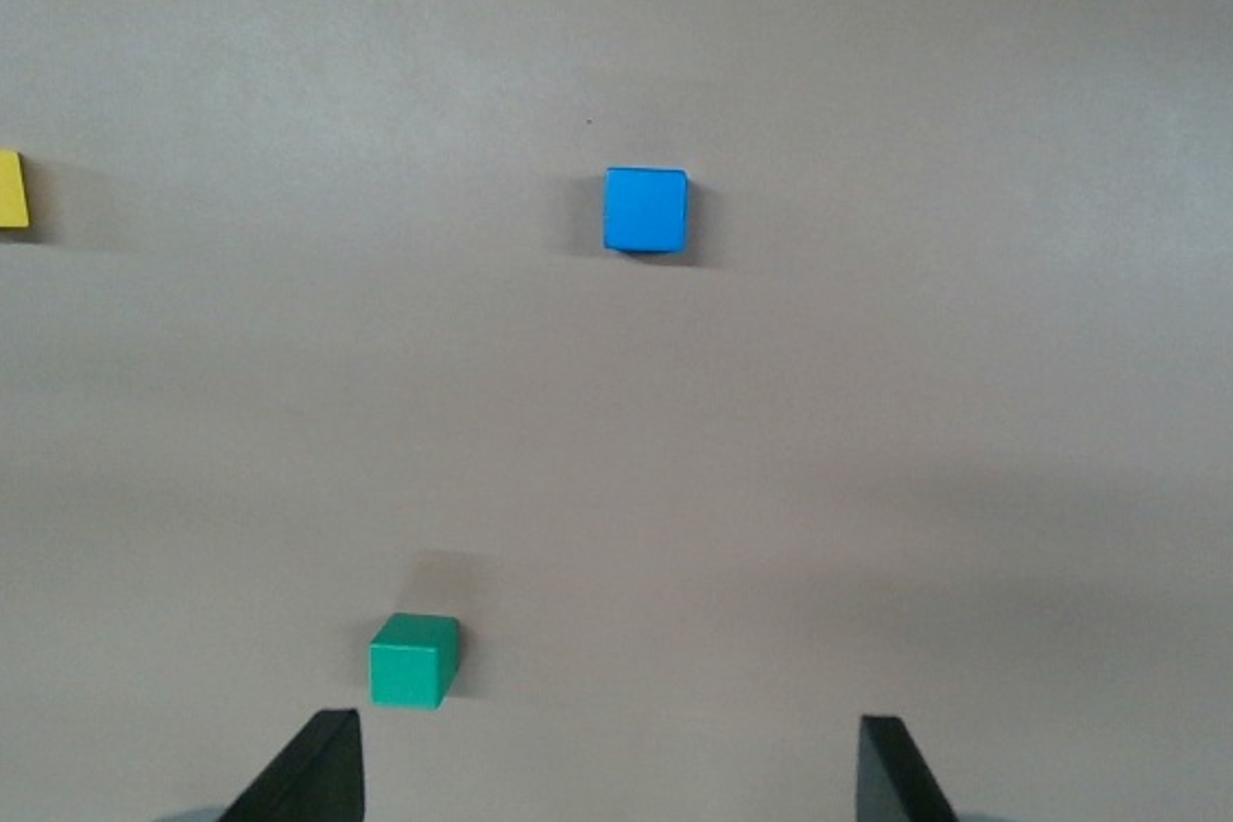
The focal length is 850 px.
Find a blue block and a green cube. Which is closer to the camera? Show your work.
Blue block: pixel (649, 201), depth: about 52.1 cm
Green cube: pixel (415, 653), depth: about 59.1 cm
Depths: 52.1 < 59.1
Closer: blue block
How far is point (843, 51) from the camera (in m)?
0.546
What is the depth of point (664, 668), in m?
0.647
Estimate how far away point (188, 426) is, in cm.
61.0
